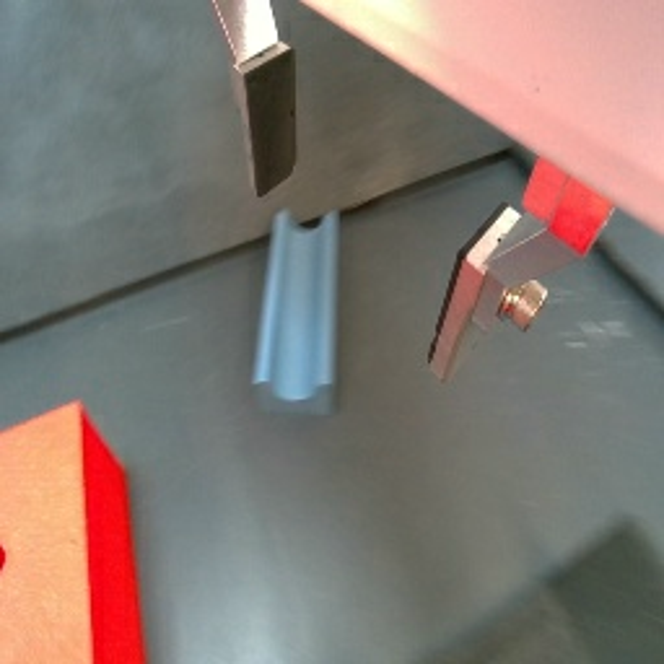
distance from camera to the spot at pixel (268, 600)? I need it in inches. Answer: 6.9 in from the camera.
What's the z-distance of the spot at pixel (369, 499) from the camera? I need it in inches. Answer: 7.8 in, roughly.
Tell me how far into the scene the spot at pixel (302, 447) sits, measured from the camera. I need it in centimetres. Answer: About 21.1 cm.
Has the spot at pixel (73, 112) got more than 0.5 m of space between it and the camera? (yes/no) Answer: No
